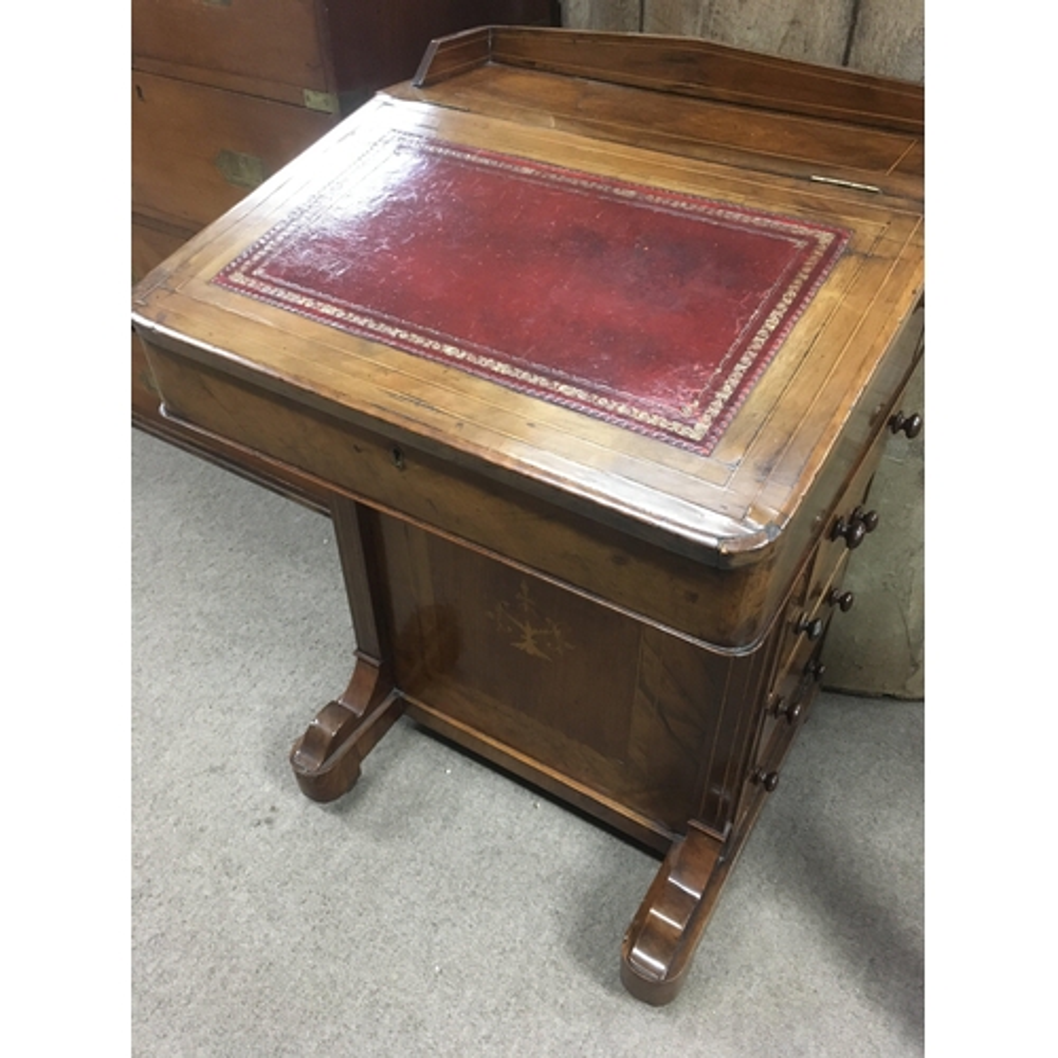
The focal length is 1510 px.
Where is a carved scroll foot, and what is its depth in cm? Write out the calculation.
Location: (671, 919)
Opposite edges: (640, 997), (705, 832)
Span in the image = √((705 - 640)² + (997 - 832)²) = 177 px
Physical span ≈ 15.7 cm
Distance = focal length × physical span / span in the image = 1510 × 15.7 / 177 = 133.9 cm
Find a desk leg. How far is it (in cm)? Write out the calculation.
Location: (367, 682)
Opposite edges: (335, 798), (369, 511)
Span in the image = √((369 - 335)² + (798 - 511)²) = 289 px
Physical span ≈ 28.9 cm
Distance = focal length × physical span / span in the image = 1510 × 28.9 / 289 = 151.0 cm
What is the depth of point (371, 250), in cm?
115.7
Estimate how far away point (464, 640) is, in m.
1.415
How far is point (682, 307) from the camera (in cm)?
108.5
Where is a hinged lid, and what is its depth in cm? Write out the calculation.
Location: (568, 299)
Opposite edges: (155, 274), (891, 343)
Span in the image = √((891 - 155)² + (343 - 274)²) = 739 px
Physical span ≈ 53.8 cm
Distance = focal length × physical span / span in the image = 1510 × 53.8 / 739 = 109.9 cm
